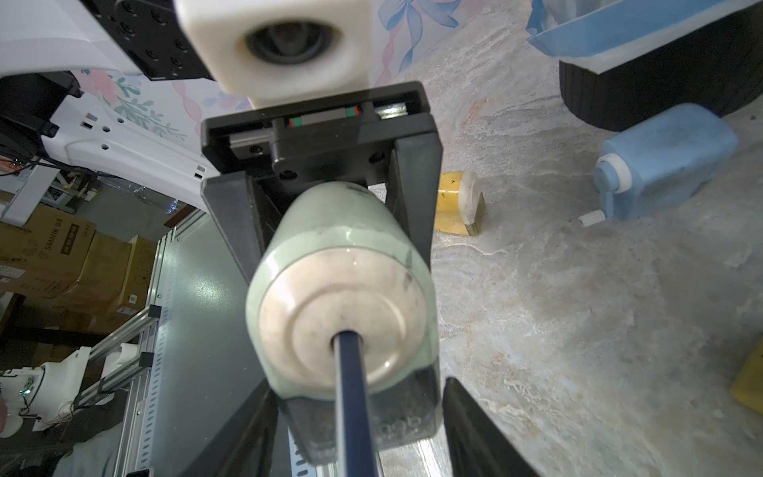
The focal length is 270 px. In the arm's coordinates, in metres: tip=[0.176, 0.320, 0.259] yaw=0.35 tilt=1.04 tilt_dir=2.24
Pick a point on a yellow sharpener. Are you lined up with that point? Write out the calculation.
Yellow sharpener: pixel (459, 194)
Spot straight below the gripper: (366, 391)
Gap right in the image ≈ 0.028 m
Gap up in the image ≈ 0.179 m
Image right, in the arm's axes = (cos(yaw), sin(yaw)) = (cos(0.35), sin(0.35)) = (0.939, 0.343)
Image up, in the arm's axes = (-sin(yaw), cos(yaw)) = (-0.343, 0.939)
Move = gap right × image right + gap up × image up = 0.028 × (0.939, 0.343) + 0.179 × (-0.343, 0.939) = (-0.035, 0.178) m
New position = tip + move = (0.176, 0.320) + (-0.035, 0.178) = (0.141, 0.498) m
Length of the move = √((-0.035)² + 0.178²) = 0.181 m
Lined up (within 0.02 m)? 0.181 ≥ 0.02, so no
